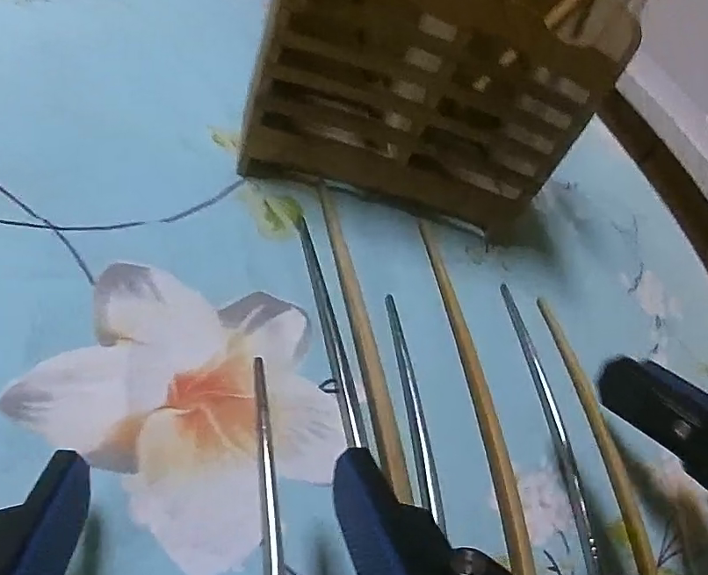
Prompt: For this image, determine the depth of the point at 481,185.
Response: about 25.2 centimeters

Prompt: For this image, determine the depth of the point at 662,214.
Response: about 42.9 centimeters

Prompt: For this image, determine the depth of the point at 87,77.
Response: about 23.8 centimeters

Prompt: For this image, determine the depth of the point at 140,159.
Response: about 21.4 centimeters

